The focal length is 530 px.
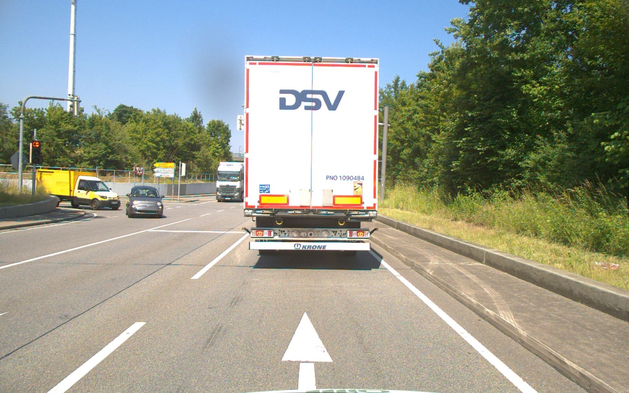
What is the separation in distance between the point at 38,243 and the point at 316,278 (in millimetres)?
8894

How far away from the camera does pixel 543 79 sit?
50.6 feet

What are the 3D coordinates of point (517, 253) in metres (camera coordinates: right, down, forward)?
(3.89, 1.13, 10.39)

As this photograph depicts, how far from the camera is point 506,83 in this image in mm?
19014

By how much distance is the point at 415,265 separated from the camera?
10604 mm

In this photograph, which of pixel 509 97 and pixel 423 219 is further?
pixel 423 219

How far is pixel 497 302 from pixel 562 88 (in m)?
11.1

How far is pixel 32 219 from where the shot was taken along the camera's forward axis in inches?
832

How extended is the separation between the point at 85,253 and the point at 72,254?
0.27 m

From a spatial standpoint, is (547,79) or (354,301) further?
(547,79)

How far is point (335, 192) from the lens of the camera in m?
10.4

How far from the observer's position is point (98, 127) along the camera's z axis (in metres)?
60.7

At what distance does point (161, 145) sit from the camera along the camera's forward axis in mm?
67951

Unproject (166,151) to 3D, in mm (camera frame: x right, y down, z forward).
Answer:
(-20002, -5238, 69233)

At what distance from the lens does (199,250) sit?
13.3 metres

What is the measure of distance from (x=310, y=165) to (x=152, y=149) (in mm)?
60277

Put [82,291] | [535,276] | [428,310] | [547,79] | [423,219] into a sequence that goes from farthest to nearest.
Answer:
[423,219], [547,79], [535,276], [82,291], [428,310]

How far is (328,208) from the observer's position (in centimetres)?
1006

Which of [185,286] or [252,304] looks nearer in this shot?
[252,304]

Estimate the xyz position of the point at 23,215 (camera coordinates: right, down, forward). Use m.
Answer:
(-12.11, 0.87, 21.63)

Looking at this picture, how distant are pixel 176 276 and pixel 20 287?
7.80 feet

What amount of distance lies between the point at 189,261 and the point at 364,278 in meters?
3.90

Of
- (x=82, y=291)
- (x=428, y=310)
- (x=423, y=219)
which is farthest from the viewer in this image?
(x=423, y=219)
